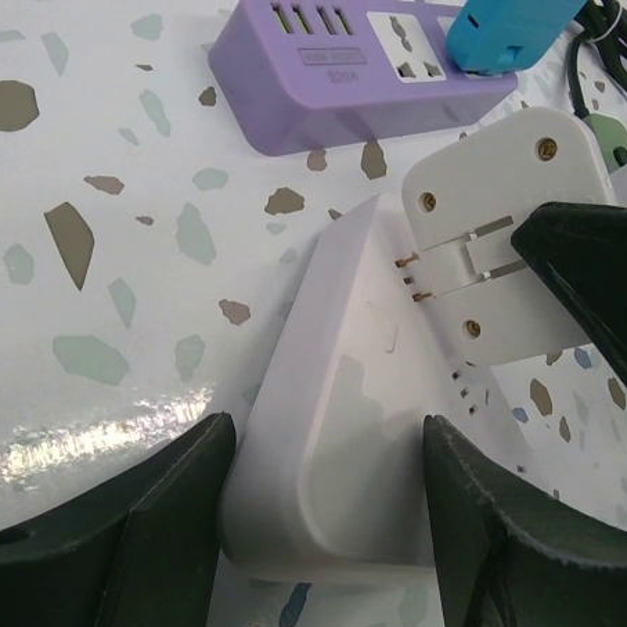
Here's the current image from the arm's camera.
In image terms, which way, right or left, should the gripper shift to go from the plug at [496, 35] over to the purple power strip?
left
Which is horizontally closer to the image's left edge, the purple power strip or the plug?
the purple power strip
